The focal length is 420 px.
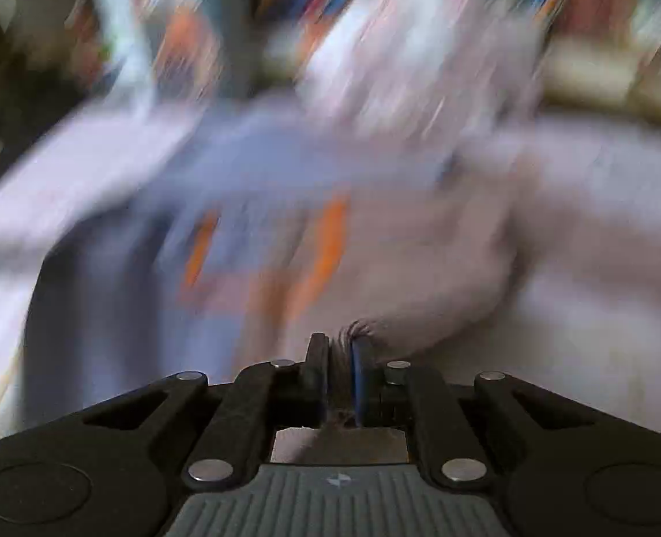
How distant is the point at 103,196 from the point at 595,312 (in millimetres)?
512

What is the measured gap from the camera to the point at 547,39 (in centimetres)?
44.8

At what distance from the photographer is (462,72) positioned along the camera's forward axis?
37.6 centimetres

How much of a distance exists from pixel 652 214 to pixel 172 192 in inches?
19.27

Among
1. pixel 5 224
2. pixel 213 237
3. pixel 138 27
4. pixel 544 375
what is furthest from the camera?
pixel 138 27

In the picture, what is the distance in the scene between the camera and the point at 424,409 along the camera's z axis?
0.07 m

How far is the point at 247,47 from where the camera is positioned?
0.53 metres

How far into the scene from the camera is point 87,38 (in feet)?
1.96

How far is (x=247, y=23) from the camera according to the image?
0.52 m

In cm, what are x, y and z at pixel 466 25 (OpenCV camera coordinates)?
(12.7, -22.5, 34.2)

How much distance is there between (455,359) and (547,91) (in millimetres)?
366

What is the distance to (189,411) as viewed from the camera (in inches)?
3.00

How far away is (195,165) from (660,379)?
19.10 inches

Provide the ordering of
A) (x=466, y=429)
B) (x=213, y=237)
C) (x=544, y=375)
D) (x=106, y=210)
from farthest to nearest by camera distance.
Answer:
(x=106, y=210) > (x=213, y=237) > (x=544, y=375) > (x=466, y=429)

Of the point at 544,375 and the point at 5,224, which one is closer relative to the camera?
the point at 544,375

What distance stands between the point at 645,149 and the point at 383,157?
323mm

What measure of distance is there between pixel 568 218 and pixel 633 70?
0.913ft

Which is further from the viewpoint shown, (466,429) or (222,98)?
(222,98)

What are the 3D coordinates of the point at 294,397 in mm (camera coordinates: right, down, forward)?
(-8, 28, 90)

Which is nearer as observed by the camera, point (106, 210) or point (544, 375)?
point (544, 375)

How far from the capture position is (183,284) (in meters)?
0.32

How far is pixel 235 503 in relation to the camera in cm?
5.1

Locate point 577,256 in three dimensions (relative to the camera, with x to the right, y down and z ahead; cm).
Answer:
(20.4, -0.7, 31.5)
